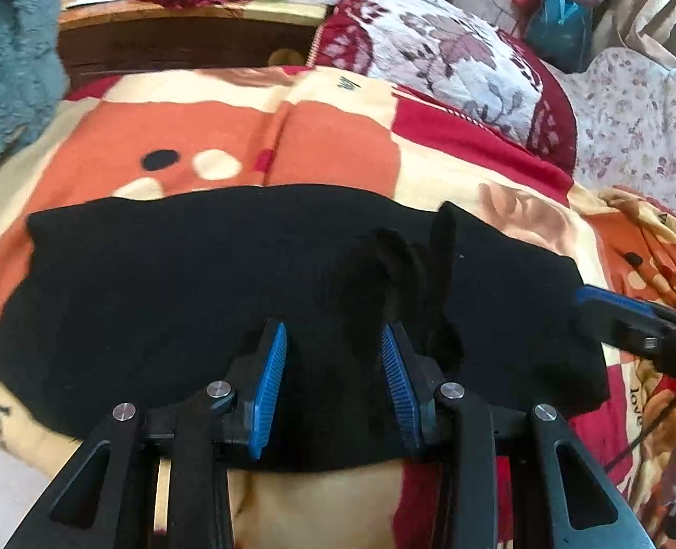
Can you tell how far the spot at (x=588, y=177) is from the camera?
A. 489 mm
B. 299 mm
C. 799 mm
A. 489 mm
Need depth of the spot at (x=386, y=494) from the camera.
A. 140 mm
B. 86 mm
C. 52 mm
A. 140 mm
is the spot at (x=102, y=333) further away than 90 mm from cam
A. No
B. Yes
B. Yes
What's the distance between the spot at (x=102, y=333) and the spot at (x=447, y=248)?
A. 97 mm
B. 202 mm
B. 202 mm
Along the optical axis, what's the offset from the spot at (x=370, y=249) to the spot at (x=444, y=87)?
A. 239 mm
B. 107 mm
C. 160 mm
A. 239 mm
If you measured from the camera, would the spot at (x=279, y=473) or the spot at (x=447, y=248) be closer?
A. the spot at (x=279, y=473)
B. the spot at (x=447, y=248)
A. the spot at (x=279, y=473)
